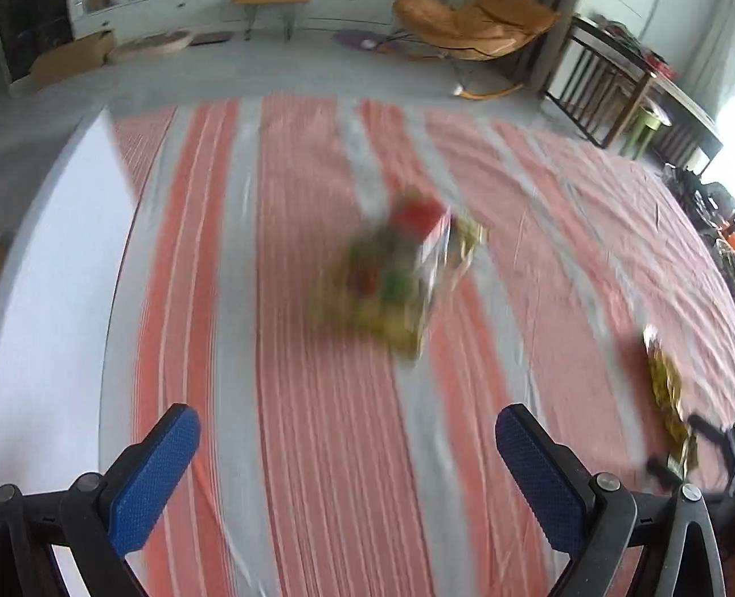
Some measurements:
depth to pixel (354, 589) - 0.143 meters.
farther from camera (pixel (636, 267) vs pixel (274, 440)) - Pixel (636, 267).
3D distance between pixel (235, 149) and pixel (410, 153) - 0.175 meters.
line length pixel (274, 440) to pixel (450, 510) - 0.110 meters.
